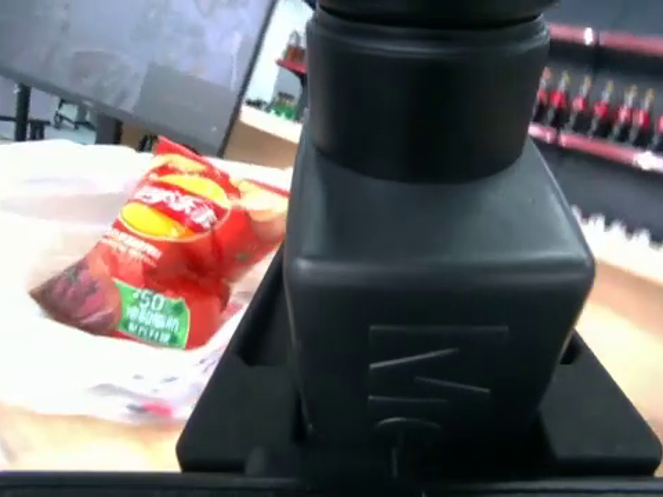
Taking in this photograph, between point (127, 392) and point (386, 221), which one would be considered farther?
point (127, 392)

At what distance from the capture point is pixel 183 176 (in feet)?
1.189

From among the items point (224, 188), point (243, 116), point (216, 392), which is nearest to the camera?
point (216, 392)

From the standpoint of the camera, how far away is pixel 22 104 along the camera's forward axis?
3.559 feet

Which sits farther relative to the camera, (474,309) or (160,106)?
(160,106)

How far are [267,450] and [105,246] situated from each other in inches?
10.89

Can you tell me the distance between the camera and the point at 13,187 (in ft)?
1.130

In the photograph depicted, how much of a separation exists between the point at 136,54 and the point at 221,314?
0.559 meters

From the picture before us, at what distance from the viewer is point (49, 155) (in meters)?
0.363

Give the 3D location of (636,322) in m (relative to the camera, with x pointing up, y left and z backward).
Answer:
(-0.077, -0.318, -0.450)

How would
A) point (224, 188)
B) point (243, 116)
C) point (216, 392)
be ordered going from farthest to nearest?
point (243, 116)
point (224, 188)
point (216, 392)

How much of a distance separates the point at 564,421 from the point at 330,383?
1.50 inches

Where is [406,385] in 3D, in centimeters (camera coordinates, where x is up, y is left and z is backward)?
(-2.0, -1.1, -6.4)

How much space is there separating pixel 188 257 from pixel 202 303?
0.034m

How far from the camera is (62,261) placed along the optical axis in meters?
0.368

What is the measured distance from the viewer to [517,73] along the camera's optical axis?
0.056 m

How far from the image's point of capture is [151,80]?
2.353 feet

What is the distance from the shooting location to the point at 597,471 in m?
0.064

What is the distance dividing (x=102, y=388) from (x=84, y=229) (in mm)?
199

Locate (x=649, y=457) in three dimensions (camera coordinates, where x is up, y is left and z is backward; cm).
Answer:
(-3.1, -4.7, -6.3)

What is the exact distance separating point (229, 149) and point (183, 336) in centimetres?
50.6

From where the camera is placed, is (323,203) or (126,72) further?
(126,72)

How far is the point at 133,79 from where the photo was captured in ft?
2.384
